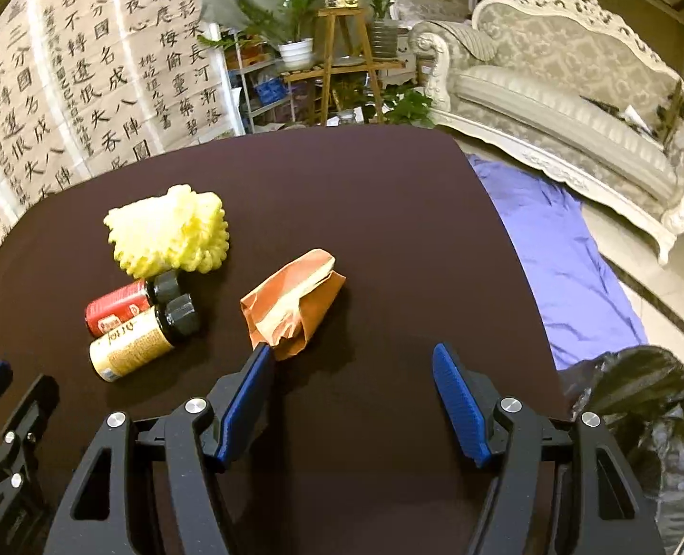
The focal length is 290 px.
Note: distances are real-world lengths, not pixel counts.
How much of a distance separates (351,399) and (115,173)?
39.9cm

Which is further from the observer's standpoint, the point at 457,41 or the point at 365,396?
the point at 457,41

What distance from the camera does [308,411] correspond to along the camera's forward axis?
11.2 cm

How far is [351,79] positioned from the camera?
3.735ft

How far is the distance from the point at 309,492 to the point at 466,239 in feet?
0.513

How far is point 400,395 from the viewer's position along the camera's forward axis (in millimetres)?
114

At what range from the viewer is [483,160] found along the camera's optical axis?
1313 mm

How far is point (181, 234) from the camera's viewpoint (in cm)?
13.6

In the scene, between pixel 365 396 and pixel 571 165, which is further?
pixel 571 165

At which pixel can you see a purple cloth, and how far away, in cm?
(559,253), 91.6 cm

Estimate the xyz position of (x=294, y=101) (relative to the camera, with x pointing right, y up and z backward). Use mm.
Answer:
(-275, 971, -1406)

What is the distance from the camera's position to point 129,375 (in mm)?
123

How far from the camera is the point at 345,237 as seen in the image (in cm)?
17.3

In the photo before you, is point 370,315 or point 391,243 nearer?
point 370,315

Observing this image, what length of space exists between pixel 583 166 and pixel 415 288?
4.812ft

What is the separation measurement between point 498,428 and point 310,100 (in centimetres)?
155.1

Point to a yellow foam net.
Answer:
(171,236)

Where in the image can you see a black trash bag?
[640, 405]

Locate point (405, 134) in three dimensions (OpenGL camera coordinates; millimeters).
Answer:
(61, 139, -256)

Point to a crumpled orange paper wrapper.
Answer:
[292,305]

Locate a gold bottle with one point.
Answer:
(140, 343)

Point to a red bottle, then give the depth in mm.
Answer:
(126,302), 129 mm

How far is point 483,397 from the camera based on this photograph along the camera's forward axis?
7.7 cm
